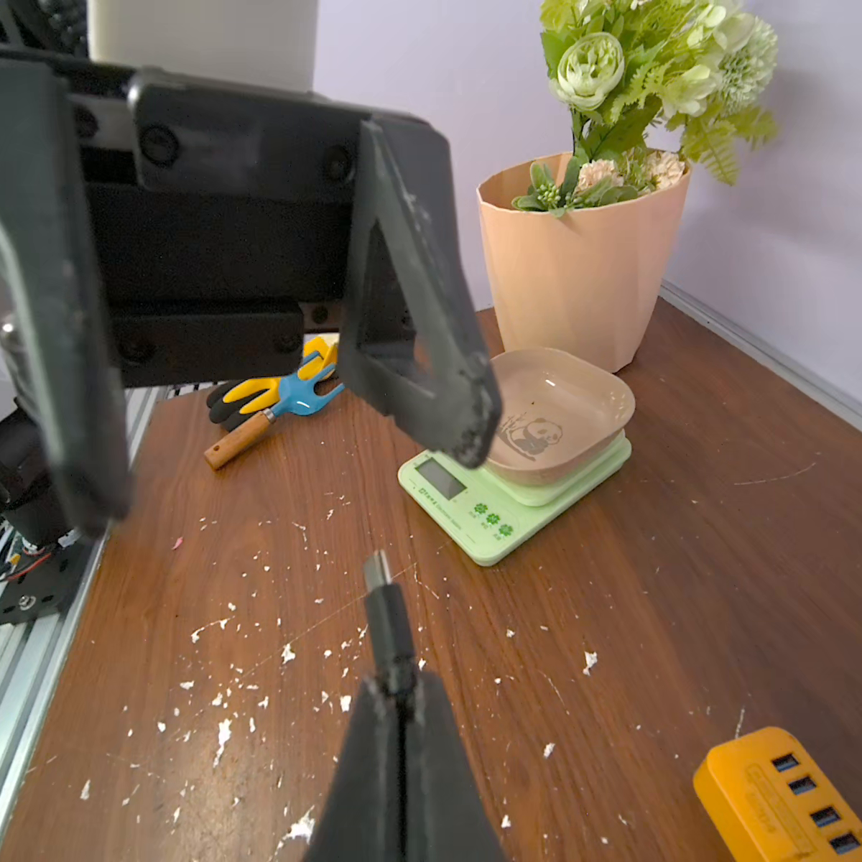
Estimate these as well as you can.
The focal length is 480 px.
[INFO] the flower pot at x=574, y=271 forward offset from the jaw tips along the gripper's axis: 15.5 in
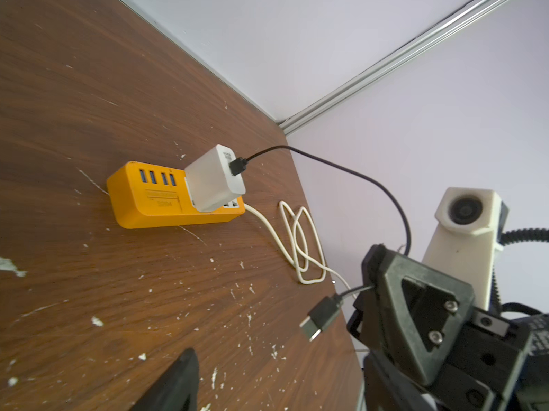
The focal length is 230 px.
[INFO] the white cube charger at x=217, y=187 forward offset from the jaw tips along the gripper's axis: 6.4 in
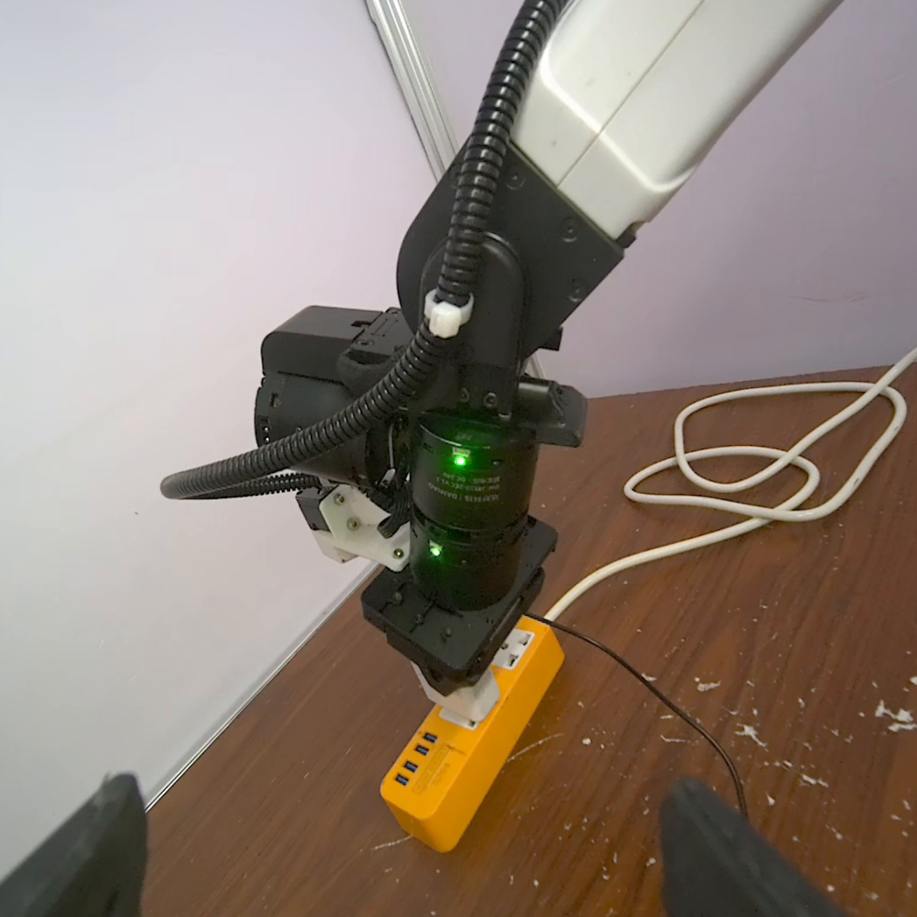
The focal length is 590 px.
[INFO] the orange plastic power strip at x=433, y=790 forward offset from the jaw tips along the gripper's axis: 6.7 in
